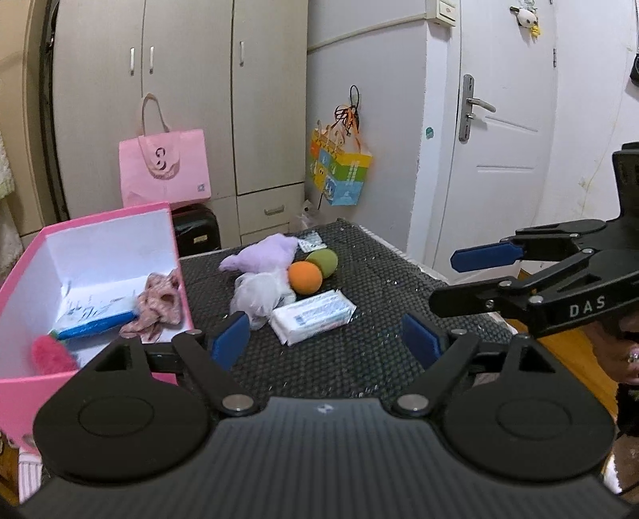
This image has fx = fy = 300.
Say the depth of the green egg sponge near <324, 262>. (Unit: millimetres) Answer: Roughly 395 mm.
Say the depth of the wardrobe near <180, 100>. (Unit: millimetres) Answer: Roughly 905 mm.
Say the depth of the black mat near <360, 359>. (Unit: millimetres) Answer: Roughly 285 mm.
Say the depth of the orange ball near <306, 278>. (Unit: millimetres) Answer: Roughly 370 mm.
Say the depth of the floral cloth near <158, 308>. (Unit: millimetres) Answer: Roughly 273 mm.
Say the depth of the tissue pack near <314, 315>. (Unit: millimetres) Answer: Roughly 315 mm.
